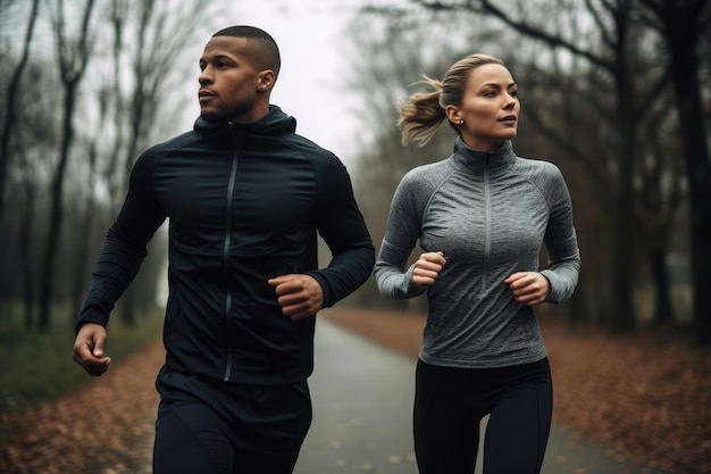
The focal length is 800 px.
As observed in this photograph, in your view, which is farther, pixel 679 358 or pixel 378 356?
pixel 378 356

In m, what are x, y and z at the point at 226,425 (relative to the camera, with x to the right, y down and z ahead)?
(-0.47, 0.69, 2.93)

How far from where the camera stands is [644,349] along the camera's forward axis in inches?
667

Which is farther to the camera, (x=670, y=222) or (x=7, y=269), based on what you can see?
(x=7, y=269)

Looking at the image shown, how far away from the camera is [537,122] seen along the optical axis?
20.8 m

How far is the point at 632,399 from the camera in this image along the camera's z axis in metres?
10.7

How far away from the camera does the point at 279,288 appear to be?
2.81 m

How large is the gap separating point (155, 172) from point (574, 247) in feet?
6.28

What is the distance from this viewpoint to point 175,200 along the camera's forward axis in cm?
312

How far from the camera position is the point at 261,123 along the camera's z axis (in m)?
3.15

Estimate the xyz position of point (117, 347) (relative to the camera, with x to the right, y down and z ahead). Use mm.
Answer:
(-5808, 2689, 19422)

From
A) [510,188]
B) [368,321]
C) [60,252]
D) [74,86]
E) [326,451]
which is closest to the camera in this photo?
[510,188]

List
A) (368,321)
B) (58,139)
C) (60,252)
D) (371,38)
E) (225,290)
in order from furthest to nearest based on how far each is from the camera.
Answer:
(60,252), (368,321), (371,38), (58,139), (225,290)

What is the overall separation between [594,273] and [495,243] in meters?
27.2

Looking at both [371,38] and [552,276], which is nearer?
[552,276]

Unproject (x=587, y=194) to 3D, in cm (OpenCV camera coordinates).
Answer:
(806, -146, 2762)

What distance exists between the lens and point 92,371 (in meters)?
2.96

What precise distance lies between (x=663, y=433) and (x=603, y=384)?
12.7ft

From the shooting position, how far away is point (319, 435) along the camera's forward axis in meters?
8.73

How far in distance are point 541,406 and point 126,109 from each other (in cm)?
2263

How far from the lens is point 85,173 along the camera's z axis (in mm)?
33688

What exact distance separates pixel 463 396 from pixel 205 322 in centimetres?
116

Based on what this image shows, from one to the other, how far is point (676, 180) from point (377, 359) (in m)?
12.5
